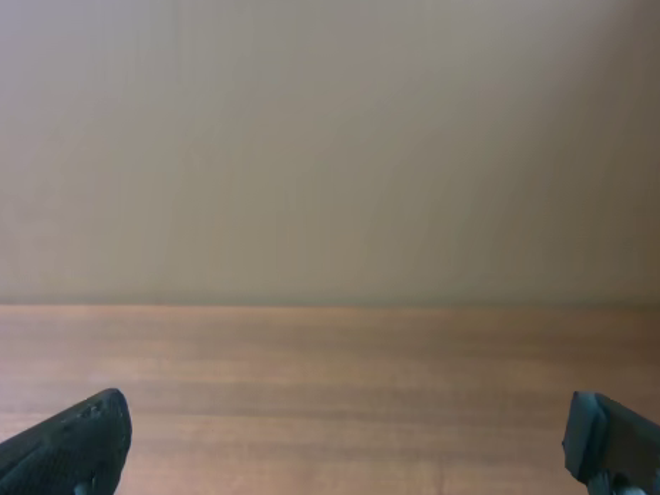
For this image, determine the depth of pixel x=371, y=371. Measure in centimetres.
About 51.1 cm.
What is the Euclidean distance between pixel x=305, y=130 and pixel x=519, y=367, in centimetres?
About 38.8 cm.
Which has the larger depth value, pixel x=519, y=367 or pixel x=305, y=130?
Pixel x=305, y=130.
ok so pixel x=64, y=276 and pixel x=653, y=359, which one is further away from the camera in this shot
Pixel x=64, y=276.
